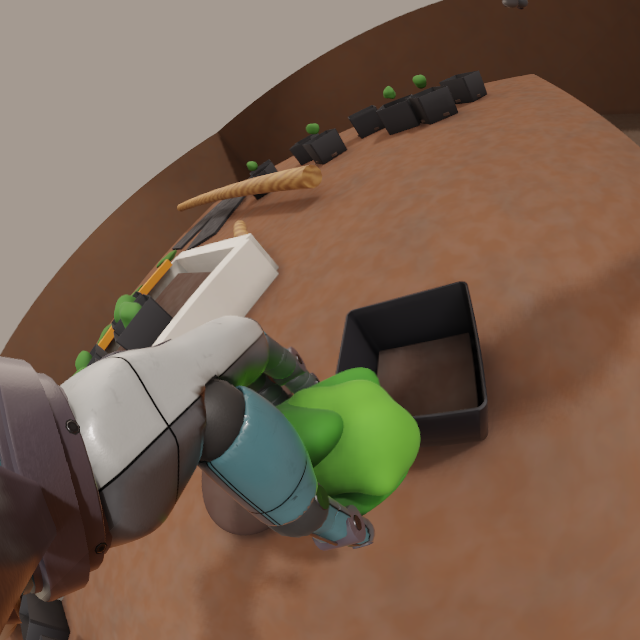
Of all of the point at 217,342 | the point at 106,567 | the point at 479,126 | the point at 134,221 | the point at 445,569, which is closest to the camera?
the point at 217,342

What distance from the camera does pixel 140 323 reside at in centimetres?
69.5

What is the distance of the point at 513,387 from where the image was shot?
277 mm

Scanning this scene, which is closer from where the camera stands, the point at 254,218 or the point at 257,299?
the point at 257,299

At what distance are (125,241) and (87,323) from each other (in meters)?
1.090

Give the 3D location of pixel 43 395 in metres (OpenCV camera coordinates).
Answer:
(-0.060, 0.016, 0.043)

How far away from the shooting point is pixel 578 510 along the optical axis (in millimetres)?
154

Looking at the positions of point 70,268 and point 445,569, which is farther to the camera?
point 70,268

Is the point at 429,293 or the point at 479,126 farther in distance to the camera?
the point at 479,126

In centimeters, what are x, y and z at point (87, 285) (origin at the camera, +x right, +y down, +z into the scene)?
(-264.7, -39.3, 260.9)

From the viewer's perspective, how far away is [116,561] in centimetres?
38.2

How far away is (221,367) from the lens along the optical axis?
0.102 m

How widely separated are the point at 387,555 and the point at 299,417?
0.753 feet

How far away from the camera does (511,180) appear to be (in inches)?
19.95

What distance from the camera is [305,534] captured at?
0.334 feet

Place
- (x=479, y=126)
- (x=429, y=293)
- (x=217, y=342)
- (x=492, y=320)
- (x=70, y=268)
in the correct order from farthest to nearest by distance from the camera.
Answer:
(x=70, y=268) → (x=479, y=126) → (x=492, y=320) → (x=429, y=293) → (x=217, y=342)

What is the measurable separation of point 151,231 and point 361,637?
4040 millimetres

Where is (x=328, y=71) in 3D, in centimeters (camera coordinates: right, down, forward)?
(10.2, -298.8, 265.7)

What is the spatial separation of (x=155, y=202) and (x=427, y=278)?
3.923 meters

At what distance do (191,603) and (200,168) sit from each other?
4.669 meters

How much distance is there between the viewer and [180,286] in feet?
3.288

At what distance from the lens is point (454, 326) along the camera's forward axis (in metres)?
0.339

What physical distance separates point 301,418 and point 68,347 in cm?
359.4
